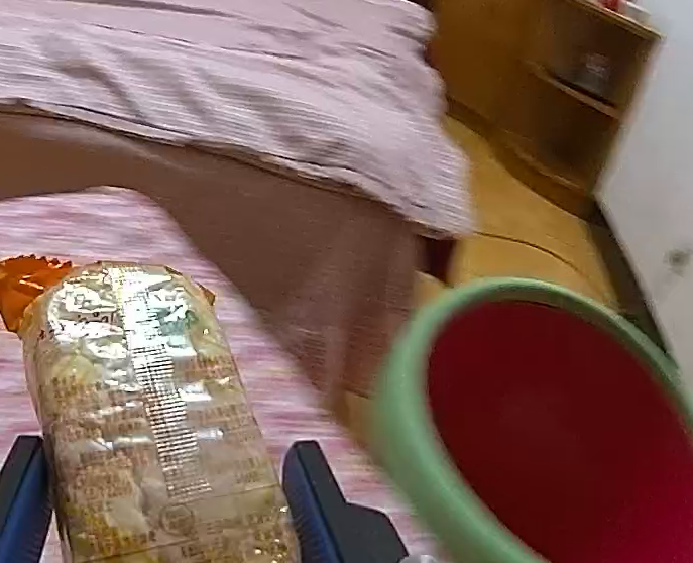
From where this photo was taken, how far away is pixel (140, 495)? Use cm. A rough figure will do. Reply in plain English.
Maybe 9 cm.
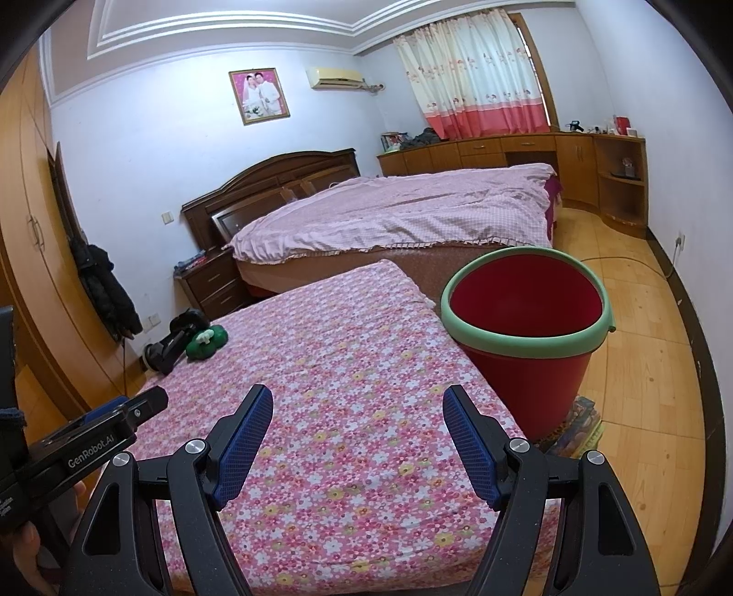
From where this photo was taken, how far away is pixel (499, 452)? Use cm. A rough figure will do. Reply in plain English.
Maybe 7 cm.
